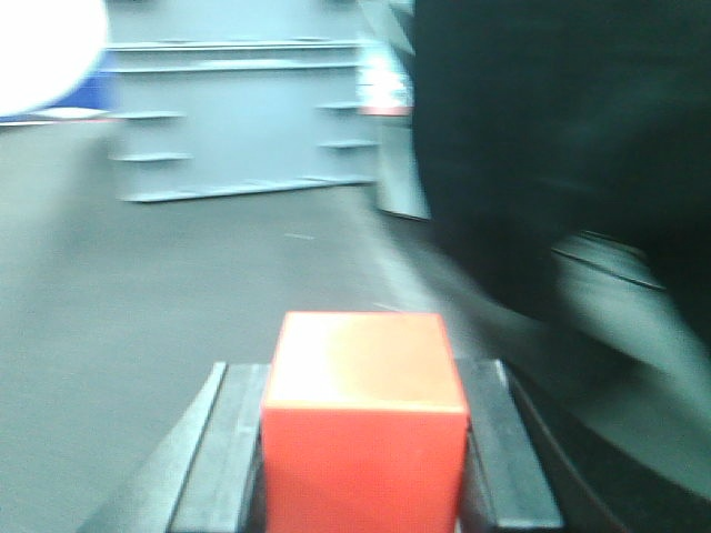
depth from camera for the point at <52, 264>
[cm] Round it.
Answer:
67 cm
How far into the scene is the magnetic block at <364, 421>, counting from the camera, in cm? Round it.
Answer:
8 cm
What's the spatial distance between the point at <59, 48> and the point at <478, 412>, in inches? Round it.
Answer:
57 in
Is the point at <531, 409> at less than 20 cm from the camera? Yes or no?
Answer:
yes
